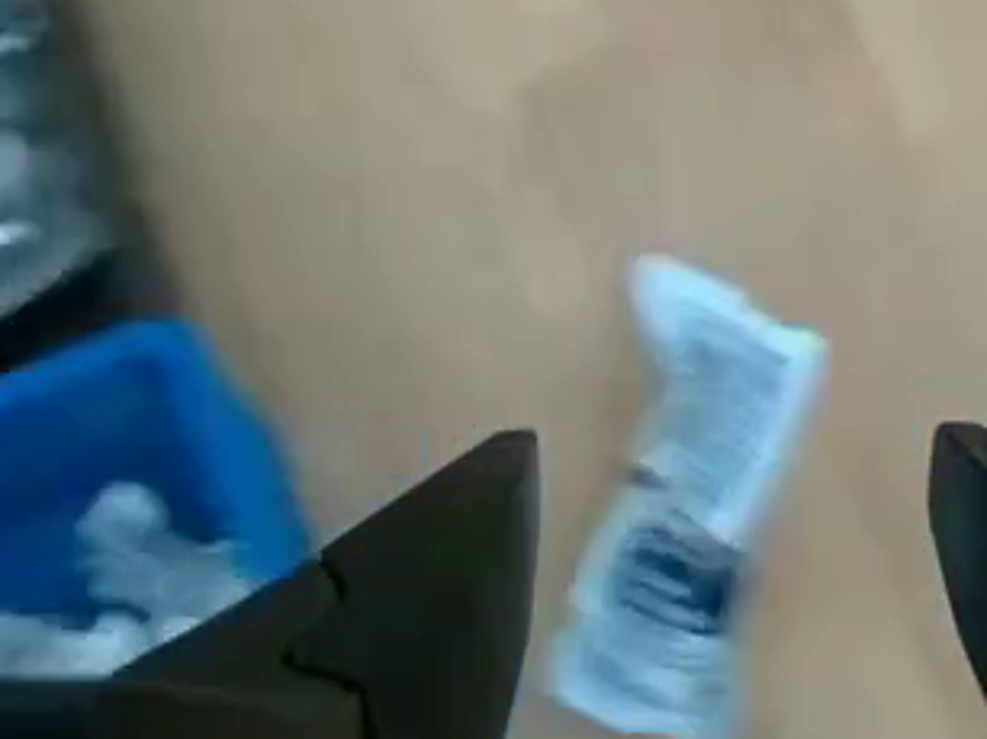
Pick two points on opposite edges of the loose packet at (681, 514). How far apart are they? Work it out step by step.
Actual size ≈ 9.5 cm
Endpoints: (629, 735), (736, 288)
Size in the image = √((736 - 629)² + (735 - 288)²) = 460 px
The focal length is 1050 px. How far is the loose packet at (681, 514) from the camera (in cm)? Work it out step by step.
Distance = focal length × actual size / size in the image = 1050 × 9.5 / 460 = 21.7 cm
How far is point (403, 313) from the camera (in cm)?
23.0
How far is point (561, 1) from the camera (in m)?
0.240
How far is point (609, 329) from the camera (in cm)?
22.8
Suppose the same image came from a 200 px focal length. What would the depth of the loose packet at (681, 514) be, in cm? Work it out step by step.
Distance = focal length × actual size / size in the image = 200 × 9.5 / 460 = 4.1 cm
